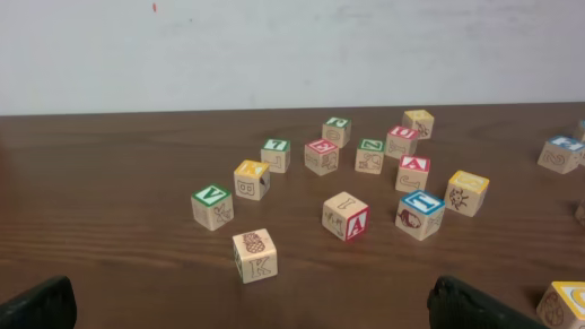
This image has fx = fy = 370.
Ignoring sideways offset, the plain-topped cube near (254, 248) is ahead of the fingertips along the approach axis by 16.9 cm.
In the left-right direction, the plain-topped cube near (254, 248) is displaced from the claw by 0.5 cm right.
